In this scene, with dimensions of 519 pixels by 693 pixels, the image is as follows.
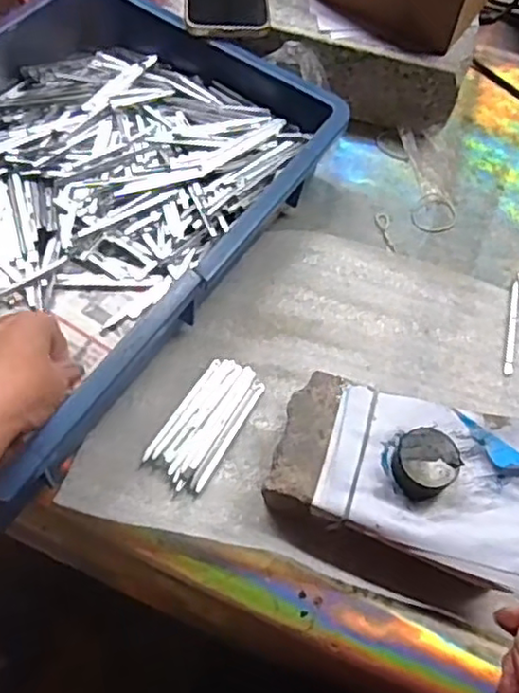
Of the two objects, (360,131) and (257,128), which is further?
(360,131)

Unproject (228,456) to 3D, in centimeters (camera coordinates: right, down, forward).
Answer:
(-2.1, 7.4, 45.6)

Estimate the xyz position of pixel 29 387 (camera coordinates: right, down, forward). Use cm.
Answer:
(-12.6, 2.2, 36.8)

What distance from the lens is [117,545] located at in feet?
1.441

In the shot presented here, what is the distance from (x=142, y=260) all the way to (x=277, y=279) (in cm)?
10.6

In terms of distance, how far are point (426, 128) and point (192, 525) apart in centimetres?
40.8

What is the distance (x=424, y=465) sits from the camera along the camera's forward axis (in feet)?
1.311

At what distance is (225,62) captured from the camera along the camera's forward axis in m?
0.564

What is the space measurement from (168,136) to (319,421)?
27.2 cm

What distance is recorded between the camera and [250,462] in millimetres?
456

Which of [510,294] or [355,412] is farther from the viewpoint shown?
[510,294]

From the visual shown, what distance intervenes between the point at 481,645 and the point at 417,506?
0.301 feet

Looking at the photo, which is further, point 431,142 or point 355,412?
point 431,142

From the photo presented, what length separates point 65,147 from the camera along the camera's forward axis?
1.739ft

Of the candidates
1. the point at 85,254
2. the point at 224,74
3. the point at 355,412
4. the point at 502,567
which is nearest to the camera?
the point at 502,567

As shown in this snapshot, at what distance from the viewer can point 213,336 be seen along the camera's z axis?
49.9cm

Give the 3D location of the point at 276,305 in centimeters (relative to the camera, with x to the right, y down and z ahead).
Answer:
(1.3, -3.2, 51.0)

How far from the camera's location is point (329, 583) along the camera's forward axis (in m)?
0.421

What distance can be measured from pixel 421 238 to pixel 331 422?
8.29 inches

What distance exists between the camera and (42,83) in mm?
564

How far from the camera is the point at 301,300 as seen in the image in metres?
0.511

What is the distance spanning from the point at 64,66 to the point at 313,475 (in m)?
0.416

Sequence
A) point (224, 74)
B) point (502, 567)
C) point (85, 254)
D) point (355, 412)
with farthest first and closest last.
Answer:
point (224, 74), point (85, 254), point (355, 412), point (502, 567)
